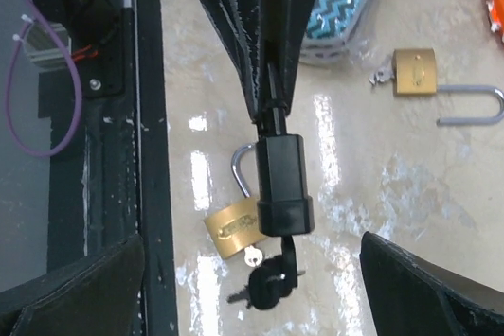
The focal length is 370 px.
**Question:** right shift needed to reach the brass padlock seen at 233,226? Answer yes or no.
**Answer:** No

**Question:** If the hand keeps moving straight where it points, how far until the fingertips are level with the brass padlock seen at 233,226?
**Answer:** Roughly 6.2 in

